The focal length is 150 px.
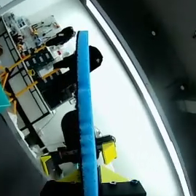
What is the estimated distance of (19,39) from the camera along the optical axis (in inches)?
102.22

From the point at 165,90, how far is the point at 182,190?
10.596 feet

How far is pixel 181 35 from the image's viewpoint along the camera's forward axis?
2.280 metres

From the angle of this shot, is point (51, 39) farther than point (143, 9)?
No

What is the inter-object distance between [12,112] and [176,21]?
10.232 feet

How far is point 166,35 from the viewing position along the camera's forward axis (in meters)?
2.633

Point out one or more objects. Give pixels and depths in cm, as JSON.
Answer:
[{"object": "insole", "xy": [86, 140], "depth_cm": 6.7}]

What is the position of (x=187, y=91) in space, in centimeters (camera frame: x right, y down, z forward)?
(190.9, -16.4, 288.9)

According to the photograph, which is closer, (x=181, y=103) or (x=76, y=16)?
(x=181, y=103)

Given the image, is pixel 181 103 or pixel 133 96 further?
pixel 133 96

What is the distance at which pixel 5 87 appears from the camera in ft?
9.629

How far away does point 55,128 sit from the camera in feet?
10.103

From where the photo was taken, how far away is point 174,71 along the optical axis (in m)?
2.990

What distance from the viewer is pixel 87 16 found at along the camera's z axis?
336.4 centimetres

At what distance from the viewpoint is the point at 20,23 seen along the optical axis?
289.2cm

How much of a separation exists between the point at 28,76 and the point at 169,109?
2.950 metres

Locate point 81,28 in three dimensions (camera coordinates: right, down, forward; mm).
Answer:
(-365, -1613, 3316)

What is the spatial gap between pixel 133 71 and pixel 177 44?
1059 millimetres
